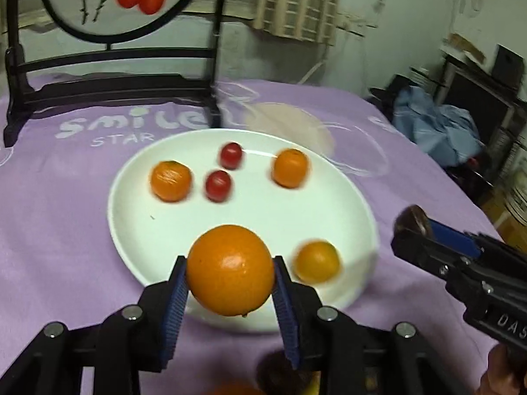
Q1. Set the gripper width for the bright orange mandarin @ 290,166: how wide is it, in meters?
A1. 0.039 m.

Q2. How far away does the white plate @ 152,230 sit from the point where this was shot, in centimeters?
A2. 23.3 cm.

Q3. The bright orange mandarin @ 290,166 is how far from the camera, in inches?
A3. 11.4 in.

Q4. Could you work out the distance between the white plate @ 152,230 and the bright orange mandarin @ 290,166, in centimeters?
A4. 16.0 cm.

